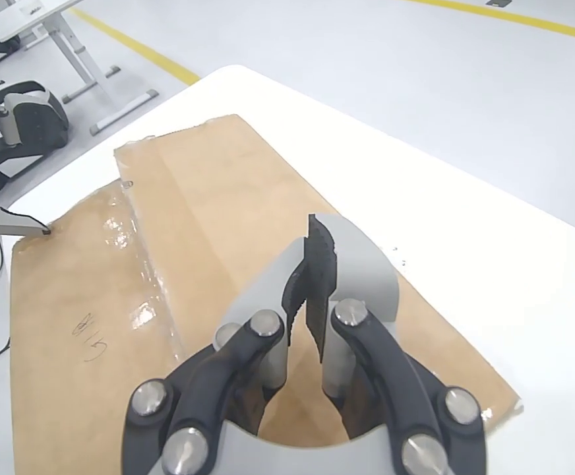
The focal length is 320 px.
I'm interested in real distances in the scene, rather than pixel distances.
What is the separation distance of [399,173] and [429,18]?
1.951 m

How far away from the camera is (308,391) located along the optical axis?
0.489 ft

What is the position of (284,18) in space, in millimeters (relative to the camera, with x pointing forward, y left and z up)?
(2223, 36, 1562)

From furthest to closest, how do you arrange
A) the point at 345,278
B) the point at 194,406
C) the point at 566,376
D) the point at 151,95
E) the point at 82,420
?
the point at 151,95
the point at 566,376
the point at 82,420
the point at 345,278
the point at 194,406

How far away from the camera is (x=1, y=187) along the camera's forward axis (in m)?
1.813

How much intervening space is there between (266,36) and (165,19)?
49.41 inches

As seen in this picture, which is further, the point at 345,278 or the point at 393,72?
the point at 393,72

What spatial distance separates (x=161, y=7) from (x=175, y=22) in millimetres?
549

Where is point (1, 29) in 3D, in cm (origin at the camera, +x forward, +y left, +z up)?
(148.4, 137.2, 99.3)

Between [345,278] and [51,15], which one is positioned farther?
[51,15]

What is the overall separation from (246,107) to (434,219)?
16.64 inches

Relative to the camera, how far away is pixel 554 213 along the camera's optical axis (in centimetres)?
95.1

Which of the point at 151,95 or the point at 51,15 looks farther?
the point at 151,95

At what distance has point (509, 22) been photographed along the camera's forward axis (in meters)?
1.586

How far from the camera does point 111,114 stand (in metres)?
1.893

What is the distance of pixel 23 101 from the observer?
291 mm

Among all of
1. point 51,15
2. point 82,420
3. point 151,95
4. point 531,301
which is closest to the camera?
point 82,420

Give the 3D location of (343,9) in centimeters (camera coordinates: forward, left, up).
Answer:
(209.5, -37.1, 156.0)

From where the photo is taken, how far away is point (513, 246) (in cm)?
31.7

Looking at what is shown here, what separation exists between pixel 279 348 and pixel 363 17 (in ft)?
7.976

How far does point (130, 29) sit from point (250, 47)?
150.4cm

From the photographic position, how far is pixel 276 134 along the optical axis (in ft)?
1.780

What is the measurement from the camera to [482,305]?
11.64 inches
